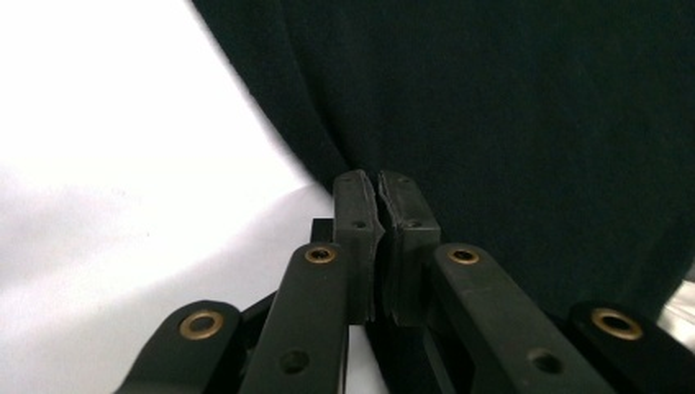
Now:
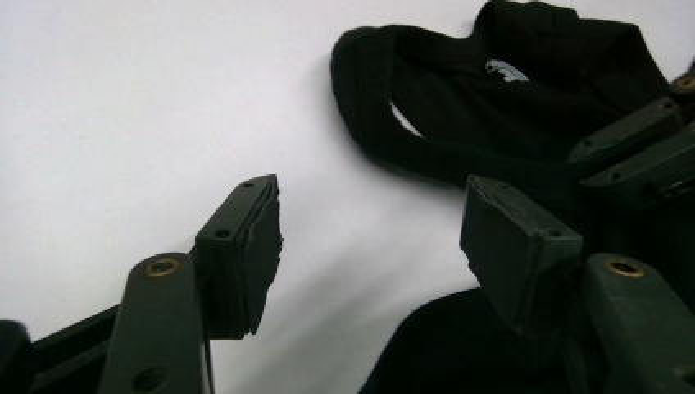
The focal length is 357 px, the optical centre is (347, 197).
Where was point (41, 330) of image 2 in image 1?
out of view
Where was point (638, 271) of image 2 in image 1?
on the gripper
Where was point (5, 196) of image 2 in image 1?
out of view
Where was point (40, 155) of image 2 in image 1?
out of view
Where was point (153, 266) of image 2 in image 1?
on the gripper
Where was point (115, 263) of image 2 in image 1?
out of view
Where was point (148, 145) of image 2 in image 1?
out of view
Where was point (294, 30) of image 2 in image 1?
out of view
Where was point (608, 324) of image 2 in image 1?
on the gripper
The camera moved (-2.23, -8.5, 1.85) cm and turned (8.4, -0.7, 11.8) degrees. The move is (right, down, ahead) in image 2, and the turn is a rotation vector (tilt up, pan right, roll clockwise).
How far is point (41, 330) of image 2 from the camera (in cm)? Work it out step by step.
In image 1: out of view, so can't triangulate
Estimated depth ≈ 10.8 cm
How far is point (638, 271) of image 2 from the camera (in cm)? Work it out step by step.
In image 1: it moves with the camera, so can't triangulate
Estimated depth ≈ 6.2 cm
